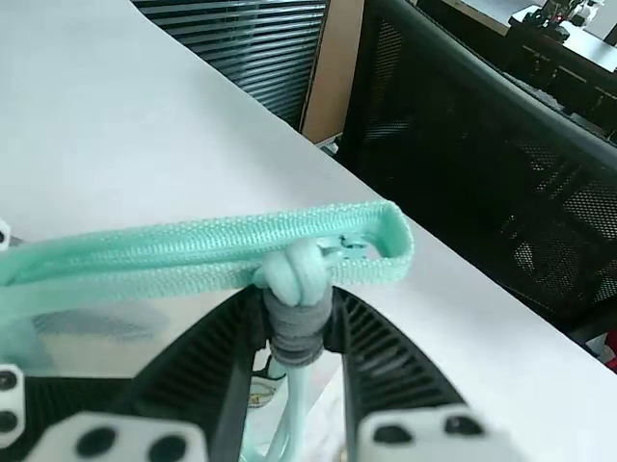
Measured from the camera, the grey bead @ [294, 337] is 12.3 cm away.
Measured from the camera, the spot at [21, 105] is 42.6 cm away.
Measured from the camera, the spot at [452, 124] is 46.7 cm away.
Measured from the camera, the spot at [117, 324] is 31.4 cm away.
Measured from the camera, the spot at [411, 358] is 9.9 cm away.
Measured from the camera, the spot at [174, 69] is 55.2 cm away.
